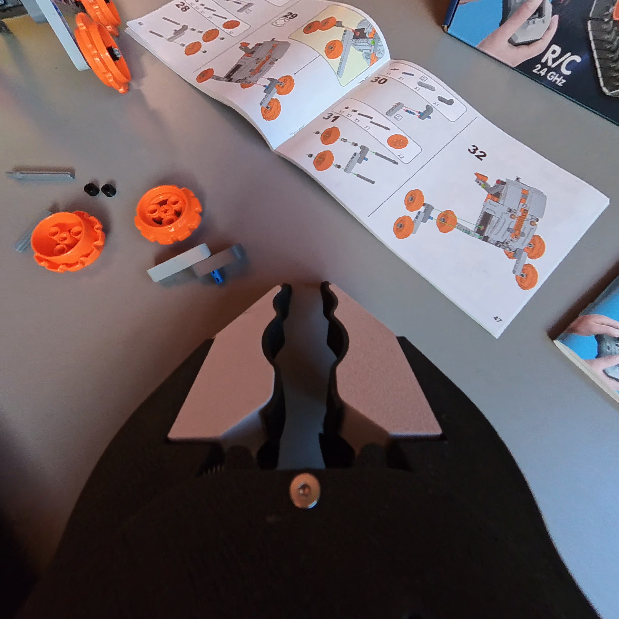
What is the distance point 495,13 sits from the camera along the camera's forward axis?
18.4 cm

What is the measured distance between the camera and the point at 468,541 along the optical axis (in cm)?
4.4

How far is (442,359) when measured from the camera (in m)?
0.143

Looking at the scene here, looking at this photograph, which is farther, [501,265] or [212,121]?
[212,121]

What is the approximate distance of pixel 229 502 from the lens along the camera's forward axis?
0.159ft

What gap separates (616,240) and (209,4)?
1.171ft

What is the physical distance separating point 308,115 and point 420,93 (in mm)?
82

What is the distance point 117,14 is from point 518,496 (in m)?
0.378

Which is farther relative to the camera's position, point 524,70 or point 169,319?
point 524,70

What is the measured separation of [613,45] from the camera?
0.522 feet

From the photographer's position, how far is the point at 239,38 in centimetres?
20.8

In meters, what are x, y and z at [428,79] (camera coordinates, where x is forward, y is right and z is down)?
(0.189, 0.086, -0.168)

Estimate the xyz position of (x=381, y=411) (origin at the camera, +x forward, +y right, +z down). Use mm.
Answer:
(69, 19, 27)

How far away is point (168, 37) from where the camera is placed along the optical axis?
0.213 metres

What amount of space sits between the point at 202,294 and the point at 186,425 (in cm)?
10.3

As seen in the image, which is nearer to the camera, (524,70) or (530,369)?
(530,369)

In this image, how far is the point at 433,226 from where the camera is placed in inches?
6.45

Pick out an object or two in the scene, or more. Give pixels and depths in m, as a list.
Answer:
- blue box [552, 50]: 0.177 m
- blue pin [218, 277]: 0.154 m
- grey axle [42, 174]: 0.175 m
- open instruction booklet [385, 151]: 0.175 m
